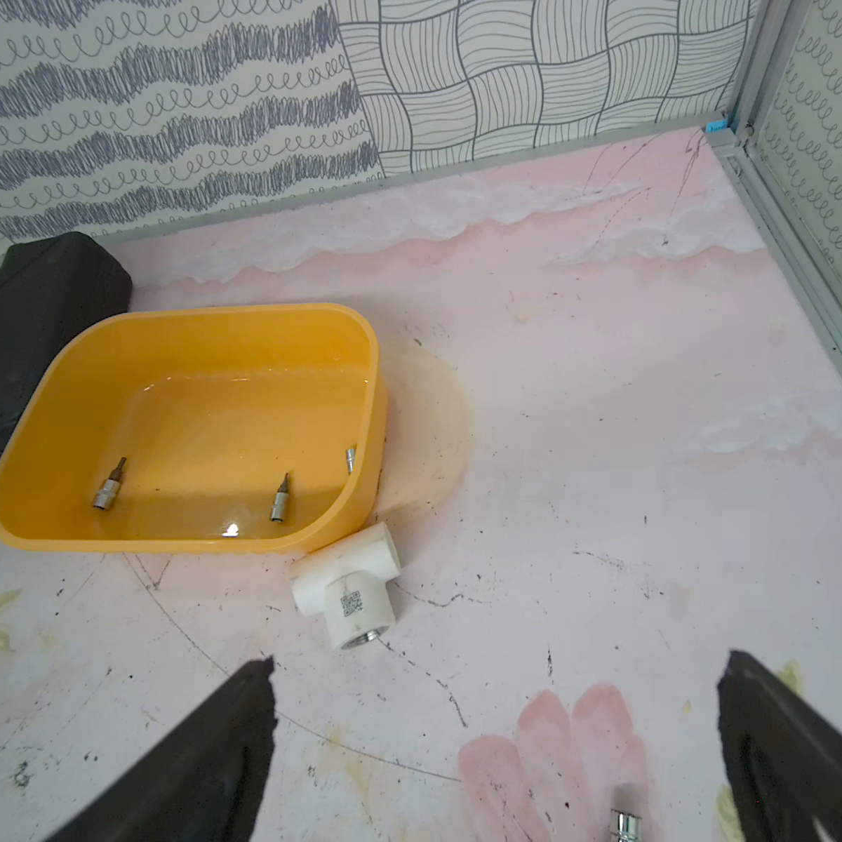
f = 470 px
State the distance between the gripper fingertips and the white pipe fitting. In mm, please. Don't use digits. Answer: Two hundred eight millimetres
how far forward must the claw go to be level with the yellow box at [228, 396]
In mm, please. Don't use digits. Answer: Two hundred eighty-five millimetres
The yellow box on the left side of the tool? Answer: Yes
